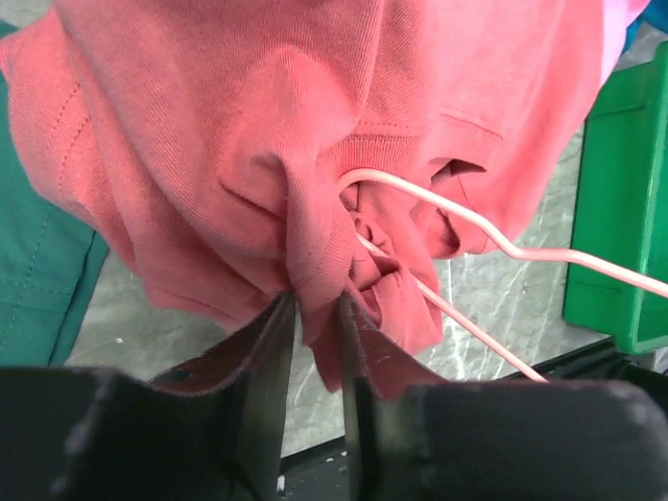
Query: Camera distance of the surface at (646, 213) in m? Use a full sentence.
Result: Seen from the camera, the surface at (646, 213) lies at a depth of 0.310 metres.
Query: So how far away from us is the surface at (521, 312) in this picture in m? Use a full sentence.
Result: The surface at (521, 312) appears at a camera distance of 0.338 metres.
Query: Which is the closer of the two, the surface at (297, 361) or the surface at (37, 127)? Use a full sentence.
Result: From the camera's viewpoint, the closer of the surface at (297, 361) and the surface at (37, 127) is the surface at (37, 127).
Query: Tell me the distance between the camera and the surface at (171, 99). Answer in m. Use a full sentence.
Result: As far as I can tell, the surface at (171, 99) is 0.103 metres from the camera.
Query: How far does the camera sit from the surface at (276, 443) in m? Use a full sentence.
Result: The image puts the surface at (276, 443) at a depth of 0.094 metres.
